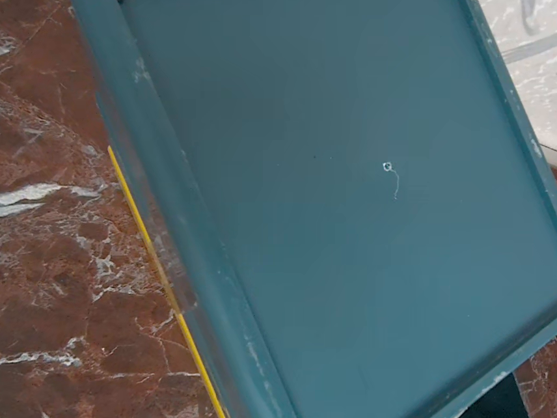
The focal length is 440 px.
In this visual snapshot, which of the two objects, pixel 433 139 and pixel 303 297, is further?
pixel 433 139

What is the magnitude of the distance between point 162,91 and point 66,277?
0.773 feet

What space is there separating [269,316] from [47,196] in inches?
10.62

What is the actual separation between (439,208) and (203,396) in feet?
0.841

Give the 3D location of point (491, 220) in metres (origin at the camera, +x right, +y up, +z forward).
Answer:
(0.105, -0.005, 0.201)

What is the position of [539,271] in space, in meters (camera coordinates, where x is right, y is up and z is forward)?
(0.132, -0.029, 0.202)

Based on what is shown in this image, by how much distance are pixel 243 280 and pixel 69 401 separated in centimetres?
24.5

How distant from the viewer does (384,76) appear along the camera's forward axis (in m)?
0.203

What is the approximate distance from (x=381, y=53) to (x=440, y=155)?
0.053 metres

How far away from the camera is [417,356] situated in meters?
0.176

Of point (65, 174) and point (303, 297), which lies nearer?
point (303, 297)

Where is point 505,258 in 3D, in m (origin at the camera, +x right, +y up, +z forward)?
(0.111, -0.023, 0.198)

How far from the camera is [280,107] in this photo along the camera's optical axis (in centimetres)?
18.5

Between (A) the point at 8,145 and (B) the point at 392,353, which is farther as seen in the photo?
(A) the point at 8,145

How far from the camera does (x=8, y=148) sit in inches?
14.57

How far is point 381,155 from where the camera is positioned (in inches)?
7.59

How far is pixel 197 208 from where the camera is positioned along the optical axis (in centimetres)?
16.5

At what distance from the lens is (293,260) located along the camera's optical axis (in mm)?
172

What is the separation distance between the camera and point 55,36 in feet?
1.310

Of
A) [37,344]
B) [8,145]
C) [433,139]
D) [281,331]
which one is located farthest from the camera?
[8,145]

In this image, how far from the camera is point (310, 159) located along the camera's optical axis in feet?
0.602

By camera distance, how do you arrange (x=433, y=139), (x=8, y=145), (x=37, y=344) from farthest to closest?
(x=8, y=145) > (x=37, y=344) > (x=433, y=139)

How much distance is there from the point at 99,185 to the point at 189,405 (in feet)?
0.593
